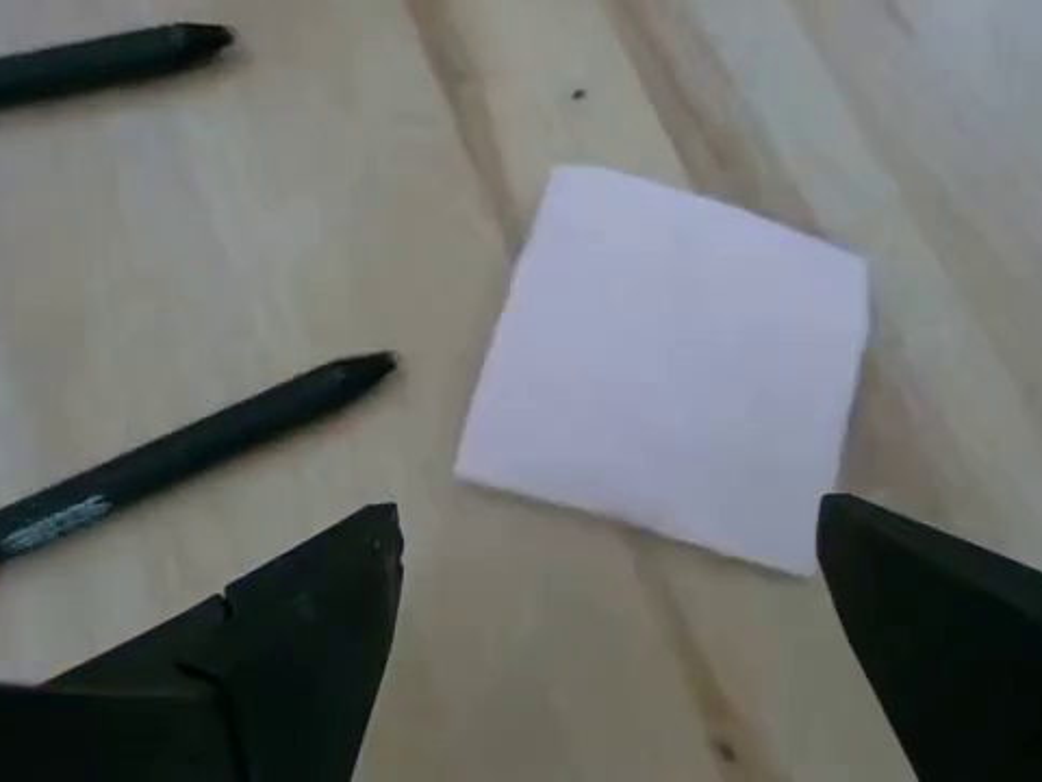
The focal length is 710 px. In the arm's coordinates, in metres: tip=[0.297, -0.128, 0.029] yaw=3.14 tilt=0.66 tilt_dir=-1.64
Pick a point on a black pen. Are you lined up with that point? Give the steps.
Black pen: pixel (81, 500)
Spot straight below the gripper: (582, 545)
Gap right in the picture ≈ -0.100 m
Gap up in the picture ≈ 0.008 m
Picture right, in the arm's axes = (cos(yaw), sin(yaw)) = (cos(3.14), sin(3.14)) = (-1.000, 0.002)
Picture up, in the arm's axes = (-sin(yaw), cos(yaw)) = (-0.002, -1.000)
Move = gap right * picture right + gap up * picture up = -0.100 * (-1.000, 0.002) + 0.008 * (-0.002, -1.000) = (0.100, -0.008) m
Goal = tip + move = (0.297, -0.128) + (0.100, -0.008) = (0.397, -0.136) m
Length of the move = sqrt(0.100^2 + (-0.008)^2) = 0.100 m
Lined up (within 0.02 m)? 0.100 >= 0.02, so no
